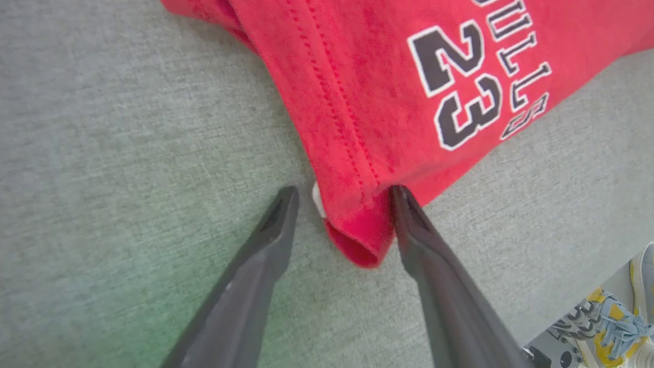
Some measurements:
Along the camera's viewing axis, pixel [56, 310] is 8.2 cm out.
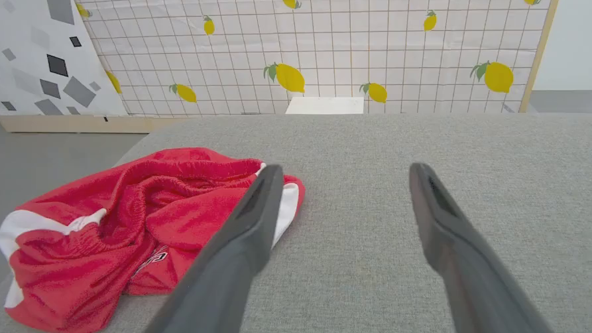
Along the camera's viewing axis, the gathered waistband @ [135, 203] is 27.3 cm out.
